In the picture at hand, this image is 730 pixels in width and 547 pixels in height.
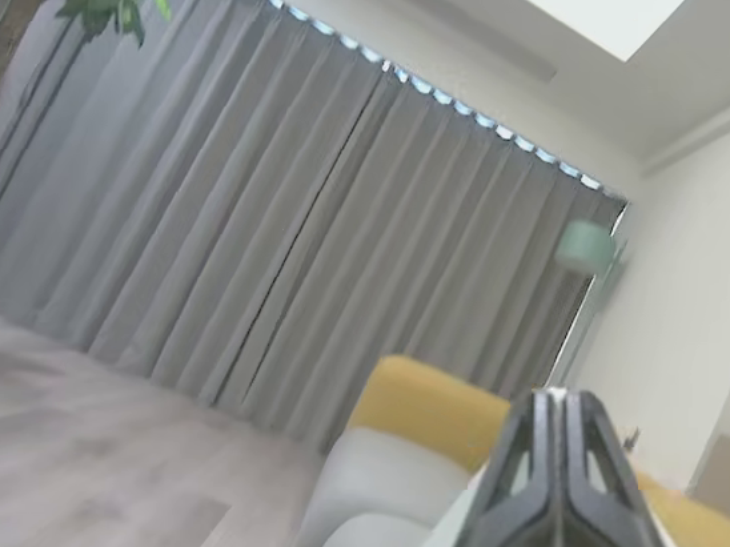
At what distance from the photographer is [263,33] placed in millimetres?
3763

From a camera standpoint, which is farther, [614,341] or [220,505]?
[614,341]

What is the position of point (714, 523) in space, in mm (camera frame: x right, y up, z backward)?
(696, -508, -1157)

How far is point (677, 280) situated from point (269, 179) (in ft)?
7.04

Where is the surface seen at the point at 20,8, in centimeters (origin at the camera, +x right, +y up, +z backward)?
(-128.7, 101.0, -306.8)

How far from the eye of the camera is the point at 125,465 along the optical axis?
224.7cm

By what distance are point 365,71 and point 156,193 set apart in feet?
4.02

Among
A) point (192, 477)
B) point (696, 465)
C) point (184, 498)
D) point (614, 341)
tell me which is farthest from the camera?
point (614, 341)

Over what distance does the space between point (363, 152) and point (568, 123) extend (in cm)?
115.8

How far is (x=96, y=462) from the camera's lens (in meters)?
2.18

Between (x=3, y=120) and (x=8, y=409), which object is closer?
(x=8, y=409)

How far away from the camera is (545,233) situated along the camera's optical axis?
12.032ft

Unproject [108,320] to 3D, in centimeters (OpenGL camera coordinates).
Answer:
(-120.1, -24.5, -359.3)

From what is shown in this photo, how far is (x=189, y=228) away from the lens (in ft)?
11.99

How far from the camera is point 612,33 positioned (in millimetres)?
2792

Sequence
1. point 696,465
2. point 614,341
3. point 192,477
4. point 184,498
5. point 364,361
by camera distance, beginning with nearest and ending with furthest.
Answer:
1. point 696,465
2. point 184,498
3. point 192,477
4. point 614,341
5. point 364,361

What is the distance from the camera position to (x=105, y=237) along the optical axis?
364.6 centimetres

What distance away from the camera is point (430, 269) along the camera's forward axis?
3.65 meters

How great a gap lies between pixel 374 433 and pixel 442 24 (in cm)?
226.6

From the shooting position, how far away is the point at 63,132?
3.69 meters

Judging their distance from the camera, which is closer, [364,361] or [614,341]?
[614,341]

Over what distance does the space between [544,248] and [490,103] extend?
2.781 ft

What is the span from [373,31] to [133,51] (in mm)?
1165
